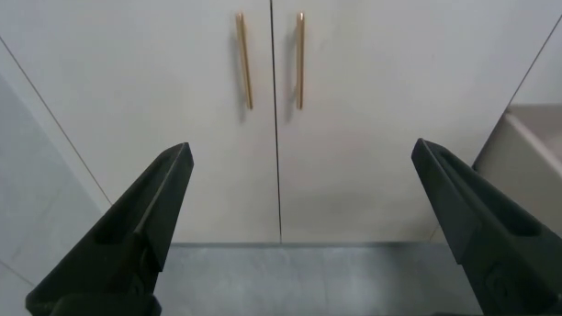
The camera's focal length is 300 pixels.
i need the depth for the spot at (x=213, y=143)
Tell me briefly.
About 56.2 cm from the camera.

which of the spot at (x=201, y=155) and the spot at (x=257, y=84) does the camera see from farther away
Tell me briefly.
The spot at (x=201, y=155), I'd say.

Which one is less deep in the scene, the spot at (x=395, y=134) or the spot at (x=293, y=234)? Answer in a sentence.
It looks like the spot at (x=395, y=134) is nearer.

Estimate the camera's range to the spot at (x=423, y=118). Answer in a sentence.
I'd estimate 51.9 cm.

